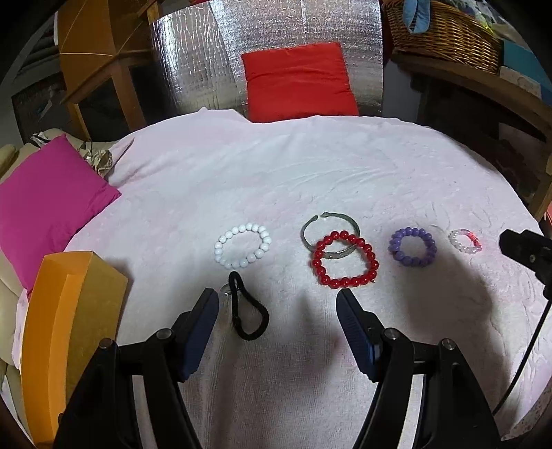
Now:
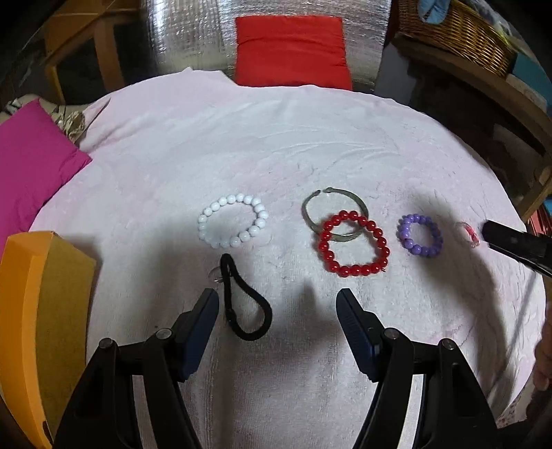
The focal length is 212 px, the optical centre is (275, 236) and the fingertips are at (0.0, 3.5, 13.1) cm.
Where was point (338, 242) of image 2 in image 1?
[332, 259]
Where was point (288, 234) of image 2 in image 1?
[288, 255]
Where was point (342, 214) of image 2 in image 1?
[333, 234]
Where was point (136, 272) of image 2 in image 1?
[161, 290]
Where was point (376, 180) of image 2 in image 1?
[372, 200]
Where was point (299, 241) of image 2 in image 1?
[297, 260]
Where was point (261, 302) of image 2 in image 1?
[261, 310]
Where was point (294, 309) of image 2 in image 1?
[289, 315]
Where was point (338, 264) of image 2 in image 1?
[329, 278]
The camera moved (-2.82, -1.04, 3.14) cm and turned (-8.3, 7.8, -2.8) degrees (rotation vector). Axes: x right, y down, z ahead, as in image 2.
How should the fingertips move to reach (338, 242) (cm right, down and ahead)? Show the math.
In image 1: (332, 259)
Lens distortion: small
Corrected for the turn = (332, 259) rotated by (8.3, -7.8, 2.8) degrees = (301, 230)
Parallax in x = 301 - 338 = -37 px
Pixels from centre = 301 - 275 = 26 px
Depth = (focal length * move right - pixels from centre * move ahead) / parallax = (212 * (-2.82) - 26 * 3.14) / (-37) = (-597.84 - 81.64) / (-37) = -679.48 / (-37) = 18.4 cm
Right of the camera = (x - centre x) * depth / focal length = (338 - 275) * 18.4 / 212 = 5.5 cm
Down from the camera = (y - centre y) * depth / focal length = (242 - 236) * 18.4 / 212 = 0.5 cm
Offset = (right, down, depth) - fingertips = (5.5, 0.5, 18.4) - (0.0, 3.5, 13.1) = (5.5, -3.0, 5.3) cm
Between the fingers? no
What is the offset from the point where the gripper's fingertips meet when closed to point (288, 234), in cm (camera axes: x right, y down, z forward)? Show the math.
In image 1: (288, 255)
Lens distortion: small
Corrected for the turn = (288, 255) rotated by (8.3, -7.8, 2.8) degrees = (259, 224)
Parallax in x = 259 - 288 = -29 px
Pixels from centre = 259 - 275 = -16 px
Depth = (focal length * move right - pixels from centre * move ahead) / parallax = (212 * (-2.82) - (-16) * 3.14) / (-29) = (-597.84 - (-50.24)) / (-29) = -547.6 / (-29) = 18.9 cm
Right of the camera = (x - centre x) * depth / focal length = (288 - 275) * 18.9 / 212 = 1.2 cm
Down from the camera = (y - centre y) * depth / focal length = (234 - 236) * 18.9 / 212 = -0.2 cm
Offset = (right, down, depth) - fingertips = (1.2, -0.2, 18.9) - (0.0, 3.5, 13.1) = (1.2, -3.7, 5.8) cm
Between the fingers? no
